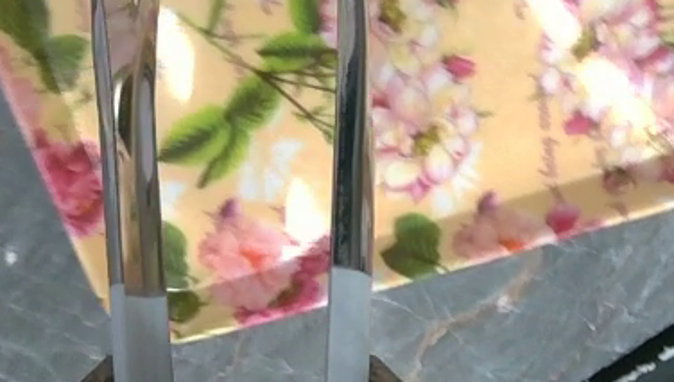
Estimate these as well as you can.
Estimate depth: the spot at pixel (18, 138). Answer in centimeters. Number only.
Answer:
22.9
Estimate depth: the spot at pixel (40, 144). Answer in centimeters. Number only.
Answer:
21.4
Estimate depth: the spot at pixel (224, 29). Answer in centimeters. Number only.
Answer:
22.0
